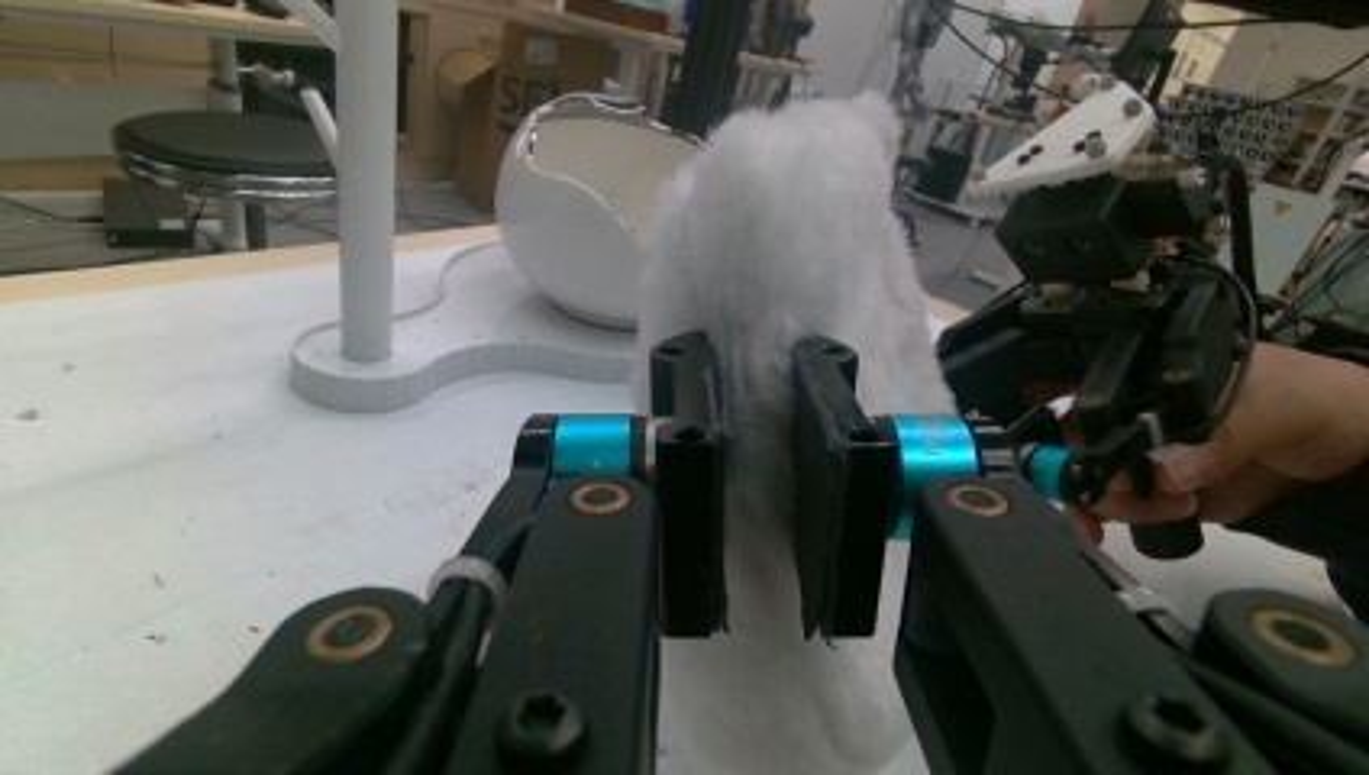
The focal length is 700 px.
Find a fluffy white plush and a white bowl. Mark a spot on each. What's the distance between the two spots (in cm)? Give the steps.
Fluffy white plush: pixel (773, 243), depth: about 11.2 cm
White bowl: pixel (592, 156), depth: about 36.1 cm
Gap in the image plane: about 11.5 cm
Depth gap = 36.1 - 11.2 = 24.9 cm
Distance = sqrt(gap in the image plane^2 + depth gap^2) = sqrt(11.5^2 + 24.9^2) = 27.4 cm
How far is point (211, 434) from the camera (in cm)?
24.9
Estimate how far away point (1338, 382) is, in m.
0.248
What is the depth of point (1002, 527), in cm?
6.9
